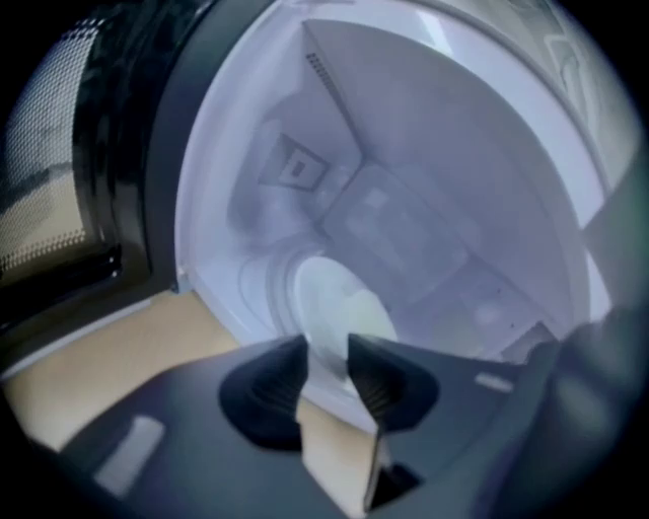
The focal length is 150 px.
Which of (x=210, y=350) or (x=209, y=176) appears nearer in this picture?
(x=209, y=176)

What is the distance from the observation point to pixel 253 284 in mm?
126

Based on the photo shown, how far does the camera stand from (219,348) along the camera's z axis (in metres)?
0.11

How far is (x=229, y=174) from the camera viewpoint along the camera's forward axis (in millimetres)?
76

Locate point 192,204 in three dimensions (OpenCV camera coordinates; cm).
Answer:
(-8.6, -3.5, 7.6)

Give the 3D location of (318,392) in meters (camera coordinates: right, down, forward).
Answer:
(-0.007, 0.108, 0.100)

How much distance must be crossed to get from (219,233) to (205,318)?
88mm

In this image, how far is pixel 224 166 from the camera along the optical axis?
2.80 inches

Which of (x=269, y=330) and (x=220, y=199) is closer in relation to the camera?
(x=220, y=199)

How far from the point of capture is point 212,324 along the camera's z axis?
12.1 cm

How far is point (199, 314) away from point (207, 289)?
0.04m

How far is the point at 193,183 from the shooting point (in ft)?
0.22

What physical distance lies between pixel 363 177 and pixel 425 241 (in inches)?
6.16

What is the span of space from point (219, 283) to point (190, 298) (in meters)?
0.05

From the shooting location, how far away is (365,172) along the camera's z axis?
247 mm

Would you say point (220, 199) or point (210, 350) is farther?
point (210, 350)

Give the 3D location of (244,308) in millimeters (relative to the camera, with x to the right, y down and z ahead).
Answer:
(-65, 40, 110)

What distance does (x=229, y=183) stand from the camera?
0.263 feet

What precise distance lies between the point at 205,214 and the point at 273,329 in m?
0.10

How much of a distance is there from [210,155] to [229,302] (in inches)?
4.12

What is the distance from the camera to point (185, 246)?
0.09 m
